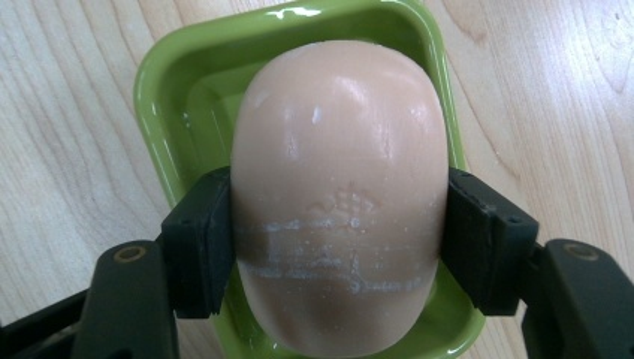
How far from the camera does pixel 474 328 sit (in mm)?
116

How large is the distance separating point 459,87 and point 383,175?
88mm

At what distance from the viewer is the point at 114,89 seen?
11.7 cm

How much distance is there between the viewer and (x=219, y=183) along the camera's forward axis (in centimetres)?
8.2

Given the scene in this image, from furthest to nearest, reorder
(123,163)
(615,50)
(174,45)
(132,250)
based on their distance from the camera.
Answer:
1. (615,50)
2. (123,163)
3. (174,45)
4. (132,250)

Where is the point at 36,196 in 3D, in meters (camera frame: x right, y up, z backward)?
(-0.103, -0.006, -0.118)

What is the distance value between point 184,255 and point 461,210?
0.065m

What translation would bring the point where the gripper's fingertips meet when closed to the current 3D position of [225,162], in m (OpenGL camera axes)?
(-0.042, 0.013, -0.006)

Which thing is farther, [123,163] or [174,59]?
[123,163]

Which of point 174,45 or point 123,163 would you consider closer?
point 174,45

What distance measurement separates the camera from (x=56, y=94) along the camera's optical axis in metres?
0.115

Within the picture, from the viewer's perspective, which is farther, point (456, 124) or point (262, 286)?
point (456, 124)

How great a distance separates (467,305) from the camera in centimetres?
12.0

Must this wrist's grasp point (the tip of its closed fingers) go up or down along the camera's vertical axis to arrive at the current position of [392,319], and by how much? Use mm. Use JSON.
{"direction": "down", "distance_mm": 29}

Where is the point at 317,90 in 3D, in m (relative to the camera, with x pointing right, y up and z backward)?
(0.000, 0.020, -0.073)

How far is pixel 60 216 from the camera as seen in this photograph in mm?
121

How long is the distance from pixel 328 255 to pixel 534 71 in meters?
0.133

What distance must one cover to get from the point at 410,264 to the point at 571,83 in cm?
13.1

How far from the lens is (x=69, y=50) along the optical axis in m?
0.113

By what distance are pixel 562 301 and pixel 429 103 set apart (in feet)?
0.157

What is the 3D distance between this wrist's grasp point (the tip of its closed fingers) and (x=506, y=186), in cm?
8.7

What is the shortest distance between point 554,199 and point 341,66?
13.9 centimetres

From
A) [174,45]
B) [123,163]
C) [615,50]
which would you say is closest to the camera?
[174,45]

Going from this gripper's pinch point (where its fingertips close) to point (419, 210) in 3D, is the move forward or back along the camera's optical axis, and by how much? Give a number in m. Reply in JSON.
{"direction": "back", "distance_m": 0.033}

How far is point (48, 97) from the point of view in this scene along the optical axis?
0.376ft

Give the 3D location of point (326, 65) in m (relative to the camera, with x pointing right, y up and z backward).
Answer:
(0.002, 0.026, -0.075)

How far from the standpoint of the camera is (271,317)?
3.40 inches
